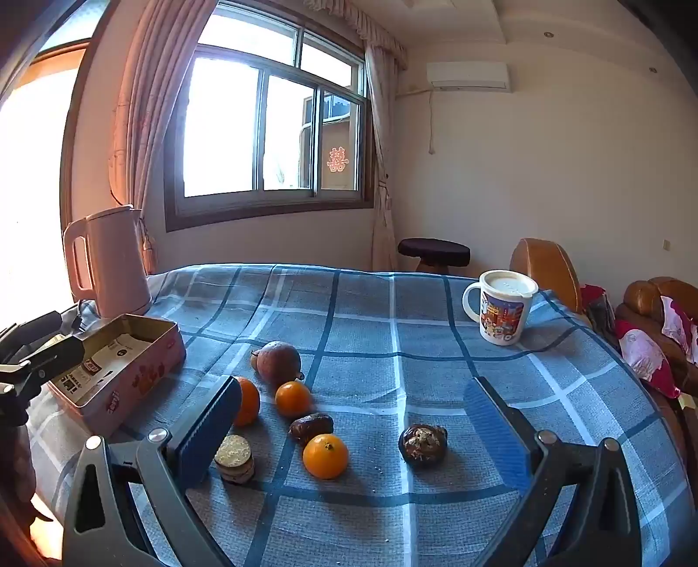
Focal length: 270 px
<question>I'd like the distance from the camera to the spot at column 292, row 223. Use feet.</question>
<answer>Approx. 5.5 feet</answer>
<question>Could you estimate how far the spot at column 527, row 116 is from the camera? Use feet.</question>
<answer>Approx. 5.0 feet</answer>
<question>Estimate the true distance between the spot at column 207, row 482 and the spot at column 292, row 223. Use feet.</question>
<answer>Approx. 5.5 feet</answer>
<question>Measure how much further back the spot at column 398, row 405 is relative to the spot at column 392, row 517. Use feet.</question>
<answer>Approx. 0.4 feet</answer>
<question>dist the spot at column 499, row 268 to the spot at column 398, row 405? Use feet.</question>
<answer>Approx. 7.7 feet</answer>
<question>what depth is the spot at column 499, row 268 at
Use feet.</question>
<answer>Approx. 7.1 feet</answer>
